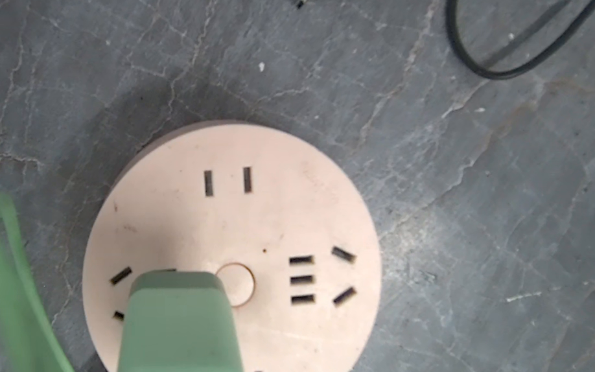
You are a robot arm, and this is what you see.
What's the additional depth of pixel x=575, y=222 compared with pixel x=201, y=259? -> roughly 76 millimeters
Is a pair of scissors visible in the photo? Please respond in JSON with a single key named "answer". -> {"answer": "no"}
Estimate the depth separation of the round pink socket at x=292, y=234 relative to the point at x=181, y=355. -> roughly 66 millimeters
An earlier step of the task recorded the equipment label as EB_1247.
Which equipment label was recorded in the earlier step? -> EB_1247
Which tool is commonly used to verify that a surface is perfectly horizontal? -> A spirit level
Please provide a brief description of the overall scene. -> A round, pale pink object with several groups of dark slots rests on a grey surface marked with fine, crack-like lines. Green objects extend into view from the lower and left edges, one of them covering part of the round object. A dark cable curves across the upper right corner.
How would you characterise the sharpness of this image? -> Slightly soft and blurry
